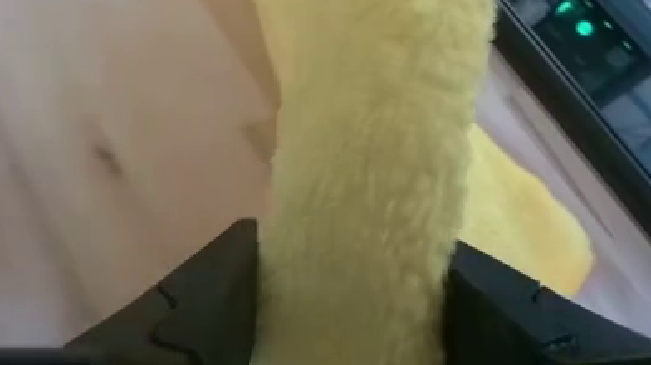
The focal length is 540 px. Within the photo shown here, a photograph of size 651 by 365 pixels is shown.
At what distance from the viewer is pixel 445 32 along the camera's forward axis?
3.39 inches

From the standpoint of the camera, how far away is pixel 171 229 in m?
0.153

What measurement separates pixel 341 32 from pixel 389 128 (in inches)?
0.72

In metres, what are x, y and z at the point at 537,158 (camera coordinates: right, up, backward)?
(0.121, 0.014, -0.320)

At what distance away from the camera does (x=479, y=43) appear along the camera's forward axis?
0.089m

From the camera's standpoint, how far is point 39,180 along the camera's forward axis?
0.449ft

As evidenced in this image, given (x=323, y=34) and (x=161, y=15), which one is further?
(x=161, y=15)

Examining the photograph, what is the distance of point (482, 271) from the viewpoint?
0.082m

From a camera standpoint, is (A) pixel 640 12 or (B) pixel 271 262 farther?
(A) pixel 640 12

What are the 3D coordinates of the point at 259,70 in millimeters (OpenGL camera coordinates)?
(-27, 45, -214)

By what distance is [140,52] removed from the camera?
0.181 meters

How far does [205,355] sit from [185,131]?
12.3 cm

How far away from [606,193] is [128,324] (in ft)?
1.150

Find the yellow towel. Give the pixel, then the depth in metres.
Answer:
[359,292], 0.085 metres

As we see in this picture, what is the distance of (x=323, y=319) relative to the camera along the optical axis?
8.7 centimetres

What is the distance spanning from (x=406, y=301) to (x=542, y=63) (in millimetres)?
328

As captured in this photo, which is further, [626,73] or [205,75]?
[626,73]

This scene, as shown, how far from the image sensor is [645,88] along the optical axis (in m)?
2.841
